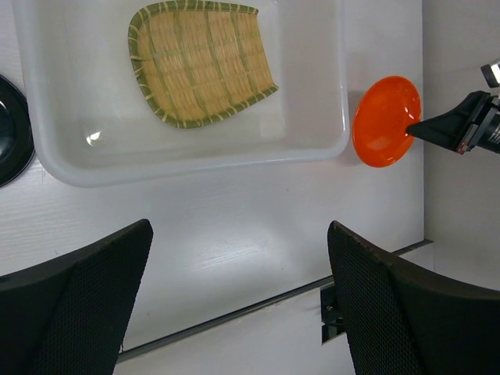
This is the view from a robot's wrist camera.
Which is farther out, the tan bamboo tray or the orange plate? Answer in a sentence.
Comparing the orange plate and the tan bamboo tray, the more distant object is the orange plate.
Length of the orange plate? Answer in a sentence.
In real life, the orange plate is about 15.1 centimeters long.
